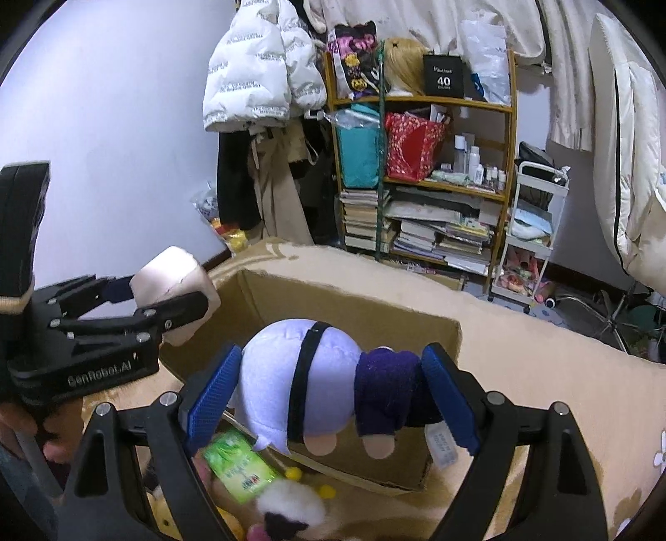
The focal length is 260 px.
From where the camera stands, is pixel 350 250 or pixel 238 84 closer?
pixel 238 84

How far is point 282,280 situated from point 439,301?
10.14 inches

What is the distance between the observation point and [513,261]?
0.93 meters

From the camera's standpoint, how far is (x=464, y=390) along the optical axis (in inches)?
2.83

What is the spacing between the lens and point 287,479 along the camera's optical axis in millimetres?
178

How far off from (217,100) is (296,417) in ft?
2.90

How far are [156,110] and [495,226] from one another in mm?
1534

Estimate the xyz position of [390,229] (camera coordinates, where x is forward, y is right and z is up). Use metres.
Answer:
(1.062, 0.247, 0.200)

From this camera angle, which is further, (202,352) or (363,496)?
(202,352)

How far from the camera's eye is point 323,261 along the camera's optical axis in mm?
513

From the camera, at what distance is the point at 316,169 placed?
3.649 feet

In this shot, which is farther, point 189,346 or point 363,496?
point 189,346

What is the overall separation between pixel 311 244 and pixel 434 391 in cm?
111.8

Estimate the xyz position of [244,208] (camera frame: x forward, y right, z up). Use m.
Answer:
(1.047, -0.380, 0.293)

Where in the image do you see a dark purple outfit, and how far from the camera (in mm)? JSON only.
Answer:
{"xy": [383, 390], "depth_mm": 94}

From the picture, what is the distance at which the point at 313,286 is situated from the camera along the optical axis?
0.827 feet

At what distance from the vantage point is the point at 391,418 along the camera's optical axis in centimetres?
9.3

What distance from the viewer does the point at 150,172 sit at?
2.858 ft
